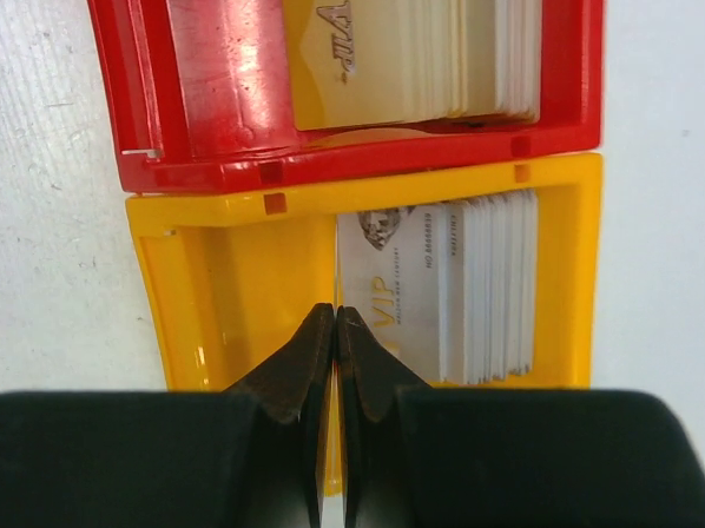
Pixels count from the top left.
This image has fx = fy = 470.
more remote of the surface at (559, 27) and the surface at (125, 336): the surface at (125, 336)
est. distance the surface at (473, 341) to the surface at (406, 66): 4.8 in
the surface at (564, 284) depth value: 7.5 in
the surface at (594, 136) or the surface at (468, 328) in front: the surface at (594, 136)
